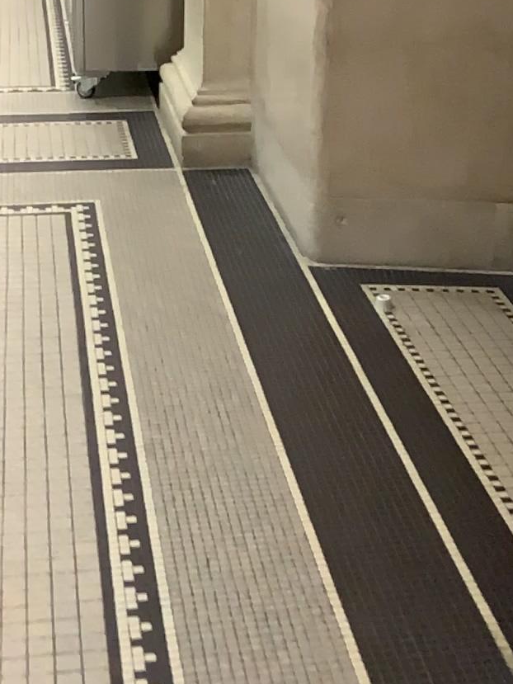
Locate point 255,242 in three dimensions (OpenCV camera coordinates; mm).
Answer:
(-4, -297, 3935)

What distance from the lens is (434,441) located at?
2.96m

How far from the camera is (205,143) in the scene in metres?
4.64

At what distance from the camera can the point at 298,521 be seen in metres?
2.66

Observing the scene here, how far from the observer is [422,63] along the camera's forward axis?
3.54 metres

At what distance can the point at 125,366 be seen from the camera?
3.20 meters

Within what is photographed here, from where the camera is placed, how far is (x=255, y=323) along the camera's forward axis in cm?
345

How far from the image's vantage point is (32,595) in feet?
7.92

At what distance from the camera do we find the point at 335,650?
232cm

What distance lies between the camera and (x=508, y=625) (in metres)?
2.38

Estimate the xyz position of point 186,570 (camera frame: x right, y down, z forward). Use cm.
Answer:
(-13, 42, 250)

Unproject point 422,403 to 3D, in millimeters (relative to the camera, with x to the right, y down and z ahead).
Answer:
(386, 140, 3115)
